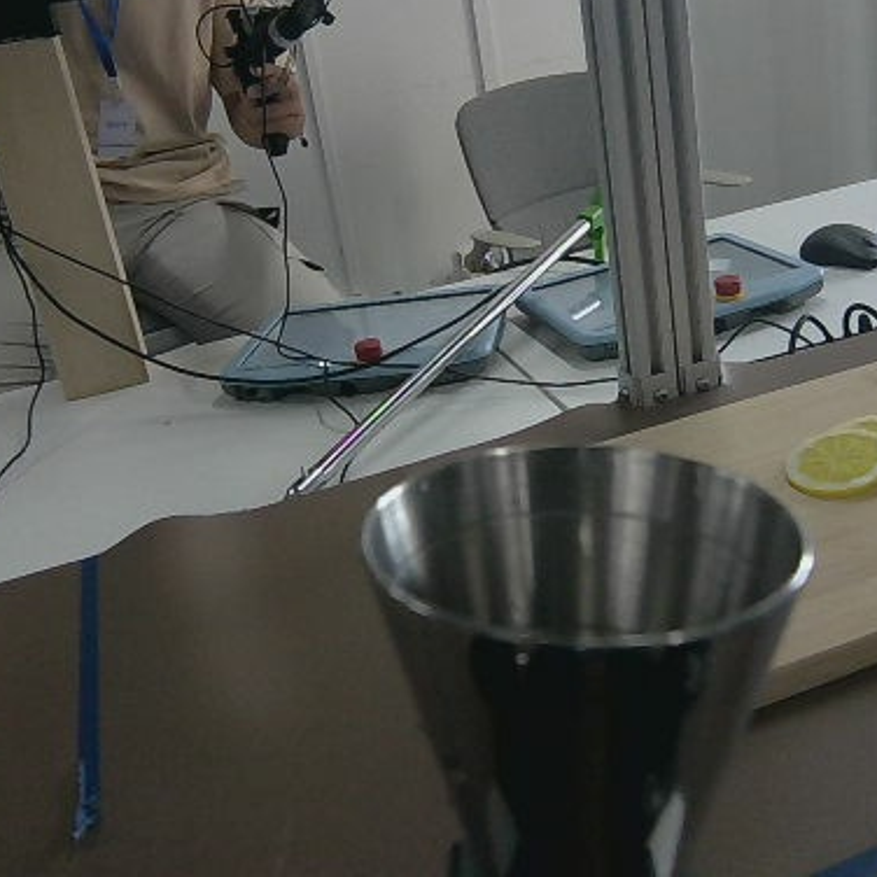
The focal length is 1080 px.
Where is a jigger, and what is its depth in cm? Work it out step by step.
Position in the image: (567, 679)
Edge pixels: (402, 662), (768, 662)
Size in pixels = 768 - 402 = 366 px
Physical size ≈ 7.2 cm
Distance from the camera = focal length * physical size / size in pixels = 1080 * 7.2 / 366 = 21.2 cm
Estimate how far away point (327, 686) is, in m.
0.52
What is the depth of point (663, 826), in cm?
20.9
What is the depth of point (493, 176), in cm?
225.2
